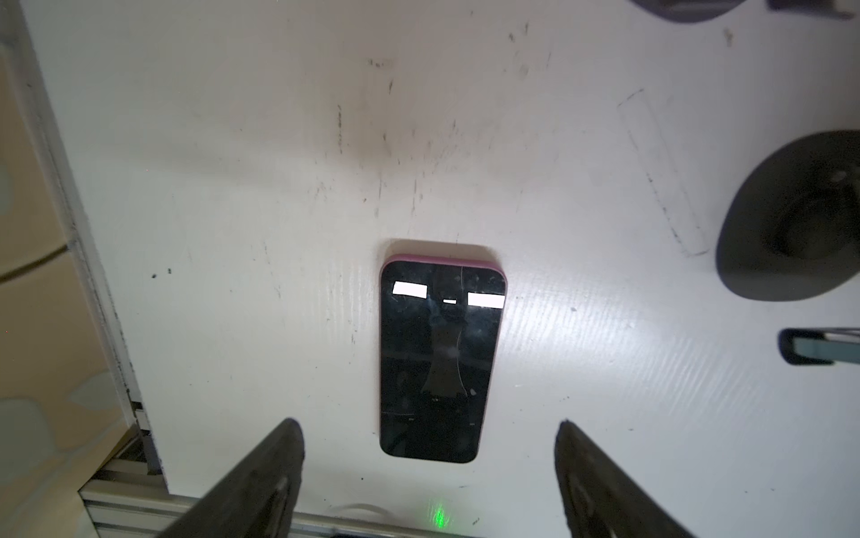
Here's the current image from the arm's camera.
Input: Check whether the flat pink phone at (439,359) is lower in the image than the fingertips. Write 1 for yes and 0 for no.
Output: 0
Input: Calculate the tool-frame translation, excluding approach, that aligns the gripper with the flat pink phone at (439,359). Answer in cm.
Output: 0.8 right, then 4.3 down
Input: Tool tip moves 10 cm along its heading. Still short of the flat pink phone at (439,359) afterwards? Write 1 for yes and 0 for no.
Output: 0
